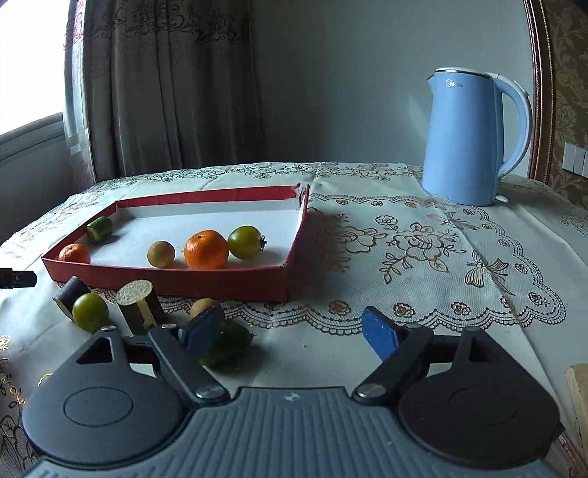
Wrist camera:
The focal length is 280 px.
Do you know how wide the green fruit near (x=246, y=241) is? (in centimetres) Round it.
~3 centimetres
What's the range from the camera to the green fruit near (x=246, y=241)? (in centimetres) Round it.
~26 centimetres
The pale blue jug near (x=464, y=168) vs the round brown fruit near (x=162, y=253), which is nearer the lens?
The round brown fruit
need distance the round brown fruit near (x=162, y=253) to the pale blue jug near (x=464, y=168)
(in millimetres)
~447 millimetres
